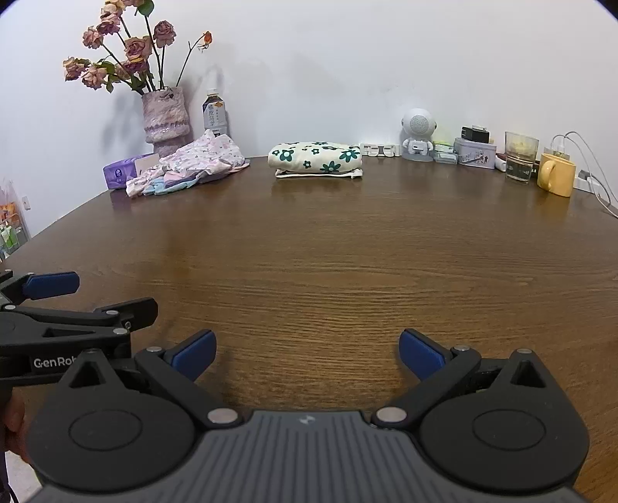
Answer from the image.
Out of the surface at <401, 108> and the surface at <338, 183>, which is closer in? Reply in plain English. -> Between the surface at <401, 108> and the surface at <338, 183>, the lens is nearest to the surface at <338, 183>.
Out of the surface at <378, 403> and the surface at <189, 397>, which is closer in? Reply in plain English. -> Between the surface at <378, 403> and the surface at <189, 397>, the lens is nearest to the surface at <189, 397>.
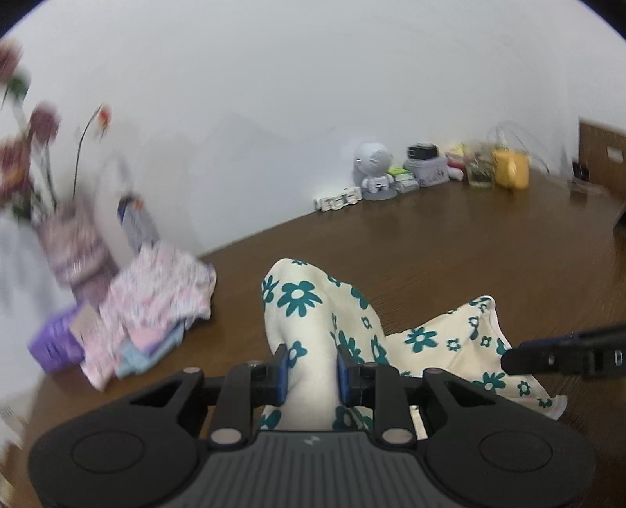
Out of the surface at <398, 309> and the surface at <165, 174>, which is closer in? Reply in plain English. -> Between the surface at <398, 309> and the surface at <165, 174>, the lens is nearest to the surface at <398, 309>.
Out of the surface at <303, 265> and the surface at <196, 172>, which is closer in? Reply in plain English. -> Between the surface at <303, 265> and the surface at <196, 172>, the lens is nearest to the surface at <303, 265>.
